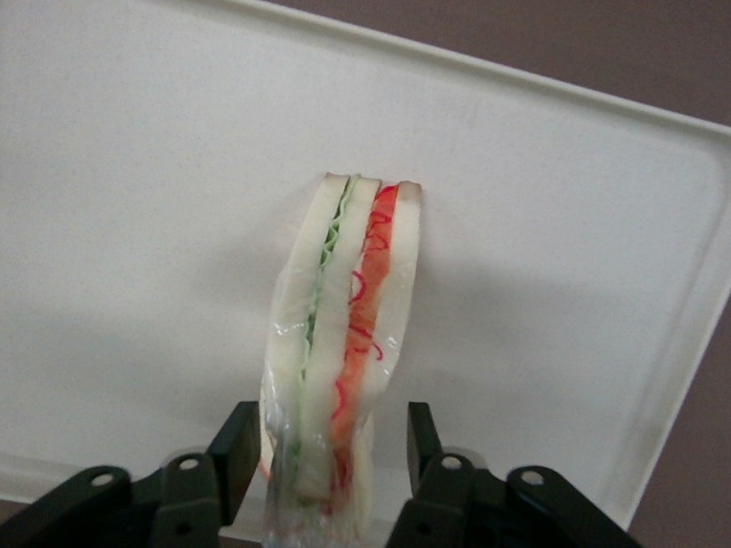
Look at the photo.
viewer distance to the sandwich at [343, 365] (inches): 5.9
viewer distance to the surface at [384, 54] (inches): 8.0
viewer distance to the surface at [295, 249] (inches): 6.6
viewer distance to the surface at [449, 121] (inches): 8.3
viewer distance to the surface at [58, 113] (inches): 8.0
